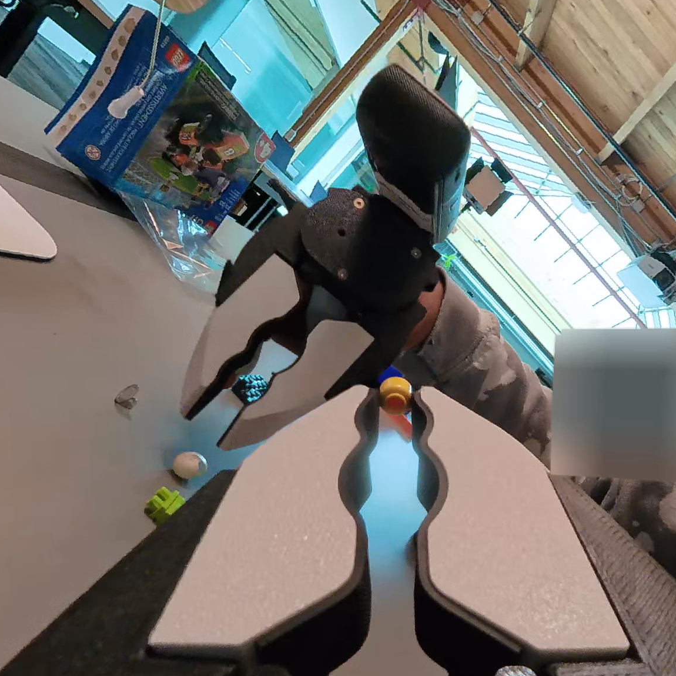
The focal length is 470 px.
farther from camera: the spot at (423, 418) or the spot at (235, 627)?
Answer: The spot at (423, 418)
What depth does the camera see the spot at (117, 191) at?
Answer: 49.2 centimetres
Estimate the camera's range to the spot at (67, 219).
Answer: 39.1 centimetres
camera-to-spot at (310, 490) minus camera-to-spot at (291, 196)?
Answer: -369.6 centimetres
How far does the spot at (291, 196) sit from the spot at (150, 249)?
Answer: 342.1 centimetres
